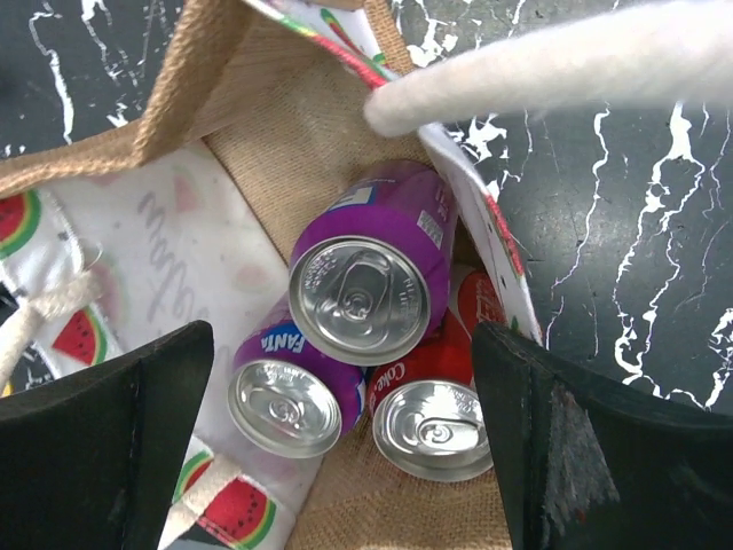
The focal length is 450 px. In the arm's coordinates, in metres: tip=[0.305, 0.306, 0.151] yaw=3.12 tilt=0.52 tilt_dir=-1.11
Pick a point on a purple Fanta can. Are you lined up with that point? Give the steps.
Purple Fanta can: pixel (370, 262)
Spot straight below the gripper: (358, 301)
Offset right in the image: about 0.004 m
Offset up in the image: about 0.014 m
Image right, in the arm's axes = (cos(yaw), sin(yaw)) = (cos(3.12), sin(3.12)) = (-1.000, 0.022)
Image up, in the arm's axes = (-sin(yaw), cos(yaw)) = (-0.022, -1.000)
Move = offset right * image right + offset up * image up = 0.004 * (-1.000, 0.022) + 0.014 * (-0.022, -1.000) = (-0.004, -0.014) m
New position = tip + move = (0.305, 0.306) + (-0.004, -0.014) = (0.301, 0.292) m
Length of the move = sqrt((-0.004)^2 + (-0.014)^2) = 0.015 m
Lined up (within 0.02 m)? 0.015 < 0.02, so yes
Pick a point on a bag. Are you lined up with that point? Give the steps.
Bag: pixel (273, 103)
Spot straight below the gripper: (358, 301)
Offset right in the image: about -0.076 m
Offset up in the image: about 0.061 m
Image right, in the arm's axes = (cos(yaw), sin(yaw)) = (cos(3.12), sin(3.12)) = (-1.000, 0.022)
Image up, in the arm's axes = (-sin(yaw), cos(yaw)) = (-0.022, -1.000)
Move = offset right * image right + offset up * image up = -0.076 * (-1.000, 0.022) + 0.061 * (-0.022, -1.000) = (0.075, -0.063) m
New position = tip + move = (0.305, 0.306) + (0.075, -0.063) = (0.380, 0.243) m
Length of the move = sqrt(0.075^2 + (-0.063)^2) = 0.098 m
Lined up (within 0.02 m)? 0.098 >= 0.02, so no
